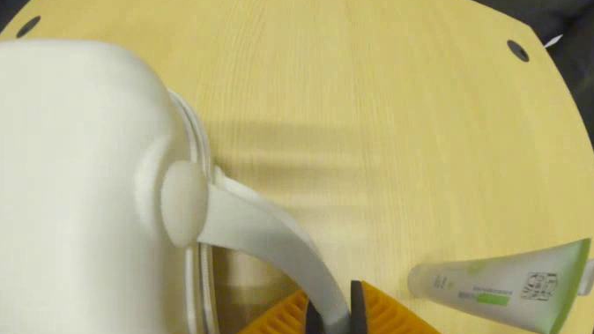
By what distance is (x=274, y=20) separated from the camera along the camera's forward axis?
0.265 meters

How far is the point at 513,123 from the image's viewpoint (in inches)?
10.65

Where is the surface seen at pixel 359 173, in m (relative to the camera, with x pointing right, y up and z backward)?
(0.050, -0.006, -0.222)

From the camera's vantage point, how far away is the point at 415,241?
210 millimetres

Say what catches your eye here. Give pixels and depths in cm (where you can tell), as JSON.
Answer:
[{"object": "wooden worktop", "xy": [373, 103], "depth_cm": 24.6}, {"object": "white suitcase", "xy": [47, 200]}, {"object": "handle", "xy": [267, 235]}, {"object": "green-and-white skin care tube", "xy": [509, 284]}]

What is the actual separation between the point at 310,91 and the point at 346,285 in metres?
0.187

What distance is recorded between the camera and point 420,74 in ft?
0.888

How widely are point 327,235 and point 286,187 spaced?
0.170ft

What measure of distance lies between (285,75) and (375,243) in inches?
7.15

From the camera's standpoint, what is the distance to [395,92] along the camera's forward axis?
0.255 metres

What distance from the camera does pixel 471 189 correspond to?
0.758 ft

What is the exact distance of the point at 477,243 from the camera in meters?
0.214

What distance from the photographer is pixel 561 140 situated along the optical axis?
0.277m

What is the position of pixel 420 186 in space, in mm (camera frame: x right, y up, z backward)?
(106, -20, -225)

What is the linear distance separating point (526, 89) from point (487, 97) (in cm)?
10.7
